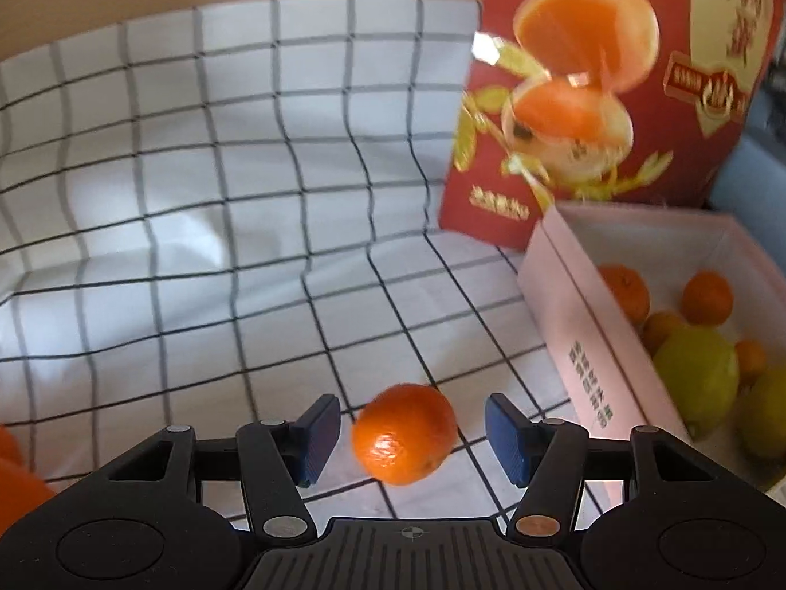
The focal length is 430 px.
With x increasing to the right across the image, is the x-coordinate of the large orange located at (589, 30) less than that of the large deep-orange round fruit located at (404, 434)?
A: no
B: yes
A
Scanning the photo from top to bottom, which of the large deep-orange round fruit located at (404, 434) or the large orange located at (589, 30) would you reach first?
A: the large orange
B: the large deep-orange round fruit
A
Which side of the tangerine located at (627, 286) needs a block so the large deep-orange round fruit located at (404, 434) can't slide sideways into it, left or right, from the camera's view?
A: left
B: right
A
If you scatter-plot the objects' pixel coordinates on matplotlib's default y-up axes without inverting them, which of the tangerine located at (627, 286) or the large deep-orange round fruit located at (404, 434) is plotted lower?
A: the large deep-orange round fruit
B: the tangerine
B
